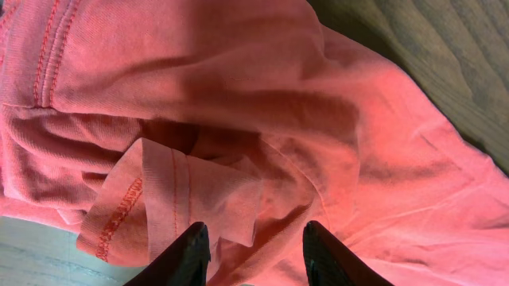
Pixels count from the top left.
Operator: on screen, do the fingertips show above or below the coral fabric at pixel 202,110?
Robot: Below
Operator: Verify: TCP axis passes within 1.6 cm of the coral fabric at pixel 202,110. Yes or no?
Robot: No
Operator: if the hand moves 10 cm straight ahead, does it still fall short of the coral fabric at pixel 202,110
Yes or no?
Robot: No
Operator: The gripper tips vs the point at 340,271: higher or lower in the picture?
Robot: Higher
